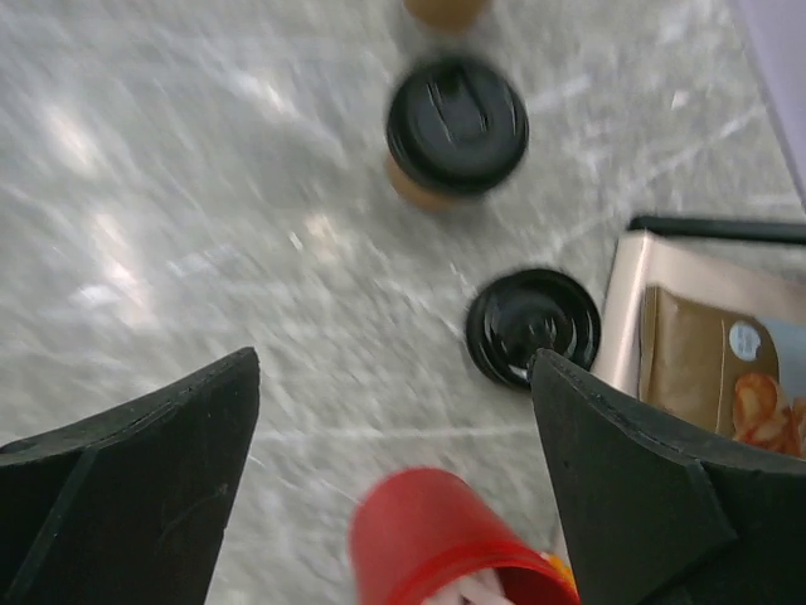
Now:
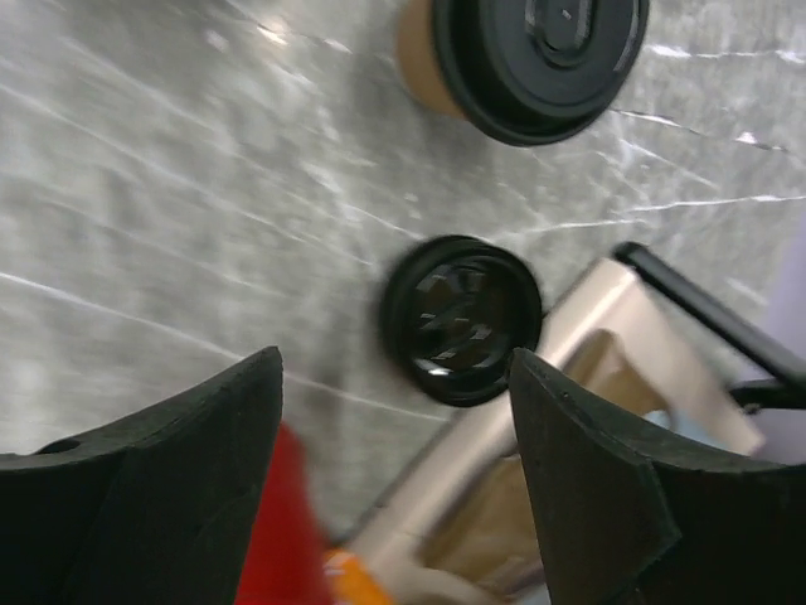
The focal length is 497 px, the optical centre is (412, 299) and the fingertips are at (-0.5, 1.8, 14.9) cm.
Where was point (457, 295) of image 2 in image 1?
[517, 315]
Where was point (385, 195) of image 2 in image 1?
[436, 277]
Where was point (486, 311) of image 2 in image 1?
[547, 316]
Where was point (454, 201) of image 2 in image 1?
[484, 257]
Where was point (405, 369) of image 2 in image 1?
[515, 385]
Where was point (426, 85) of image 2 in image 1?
[421, 198]
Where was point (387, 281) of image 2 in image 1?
[465, 333]
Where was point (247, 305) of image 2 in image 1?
[383, 392]
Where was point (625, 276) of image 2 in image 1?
[645, 242]
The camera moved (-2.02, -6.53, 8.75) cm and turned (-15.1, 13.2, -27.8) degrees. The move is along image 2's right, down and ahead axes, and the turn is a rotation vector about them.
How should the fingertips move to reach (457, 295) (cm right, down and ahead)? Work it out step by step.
Match in image 1: (517, 315)
Lens distortion: small
Without the rotation = (517, 315) rotated by (15.1, -13.2, 27.8) degrees = (418, 208)
Parallax in y = 208 - 295 = -87 px
Pixels from centre = 208 - 299 = -91 px
Depth = (focal length * move down - pixels from centre * move ahead) / parallax = (497 * (-6.53) - (-91) * 8.75) / (-87) = (-3245.41 - (-796.25)) / (-87) = -2449.16 / (-87) = 28.2 cm
Right of the camera = (x - centre x) * depth / focal length = (457 - 412) * 28.2 / 497 = 2.6 cm
Down from the camera = (y - centre y) * depth / focal length = (295 - 299) * 28.2 / 497 = -0.2 cm
Offset = (right, down, depth) - fingertips = (2.6, -0.2, 28.2) - (-0.5, 1.8, 14.9) = (3.1, -2.0, 13.3) cm
Between the fingers? no
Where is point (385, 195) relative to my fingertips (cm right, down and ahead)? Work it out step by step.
Match in image 1: (436, 277)
Lens distortion: small
Without the rotation = (436, 277) rotated by (15.1, -13.2, 27.8) degrees = (364, 131)
Parallax in y = 131 - 195 = -64 px
Pixels from centre = 131 - 299 = -168 px
Depth = (focal length * move down - pixels from centre * move ahead) / parallax = (497 * (-6.53) - (-168) * 8.75) / (-64) = (-3245.41 - (-1470)) / (-64) = -1775.41 / (-64) = 27.7 cm
Right of the camera = (x - centre x) * depth / focal length = (385 - 412) * 27.7 / 497 = -1.5 cm
Down from the camera = (y - centre y) * depth / focal length = (195 - 299) * 27.7 / 497 = -5.8 cm
Offset = (right, down, depth) - fingertips = (-1.5, -5.8, 27.7) - (-0.5, 1.8, 14.9) = (-1.0, -7.6, 12.8) cm
Between the fingers? no
